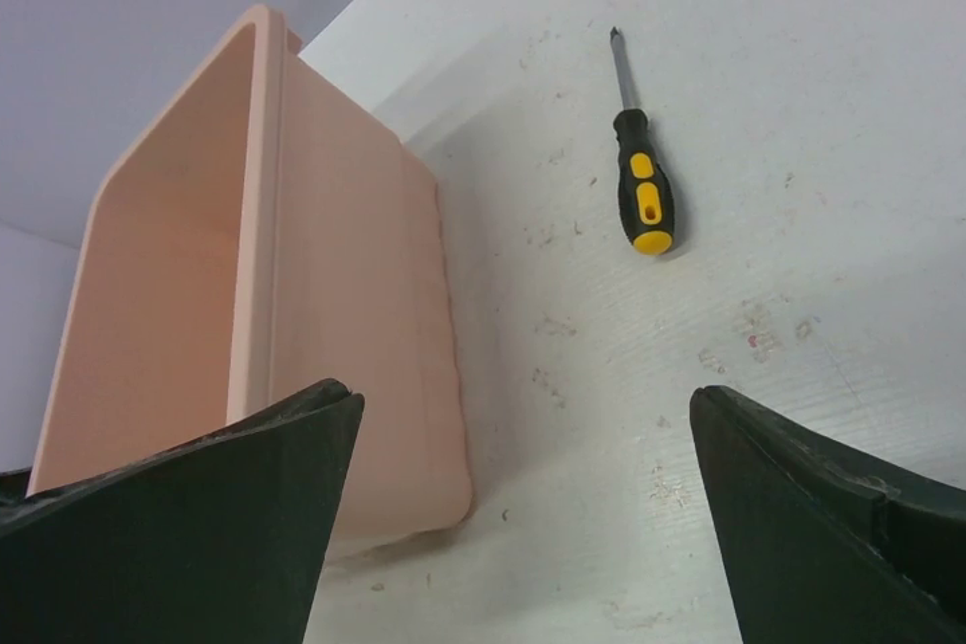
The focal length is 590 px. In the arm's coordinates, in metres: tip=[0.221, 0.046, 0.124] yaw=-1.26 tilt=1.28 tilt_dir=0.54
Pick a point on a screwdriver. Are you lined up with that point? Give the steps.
Screwdriver: at (643, 187)
Where the gripper would land if it went straight down: (701, 441)
Offset right in the picture ~ -0.009 m
Offset up in the picture ~ 0.112 m
Picture right, in the arm's axes = (cos(yaw), sin(yaw)) = (cos(-1.26), sin(-1.26)) = (0.306, -0.952)
Picture up, in the arm's axes = (-sin(yaw), cos(yaw)) = (0.952, 0.306)
Move = offset right * picture right + offset up * picture up = -0.009 * (0.306, -0.952) + 0.112 * (0.952, 0.306) = (0.104, 0.043) m
Target = tip + move = (0.221, 0.046) + (0.104, 0.043) = (0.325, 0.089) m
Distance to move = sqrt(0.104**2 + 0.043**2) = 0.113 m
Lined up (within 0.02 m)? 0.113 >= 0.02, so no
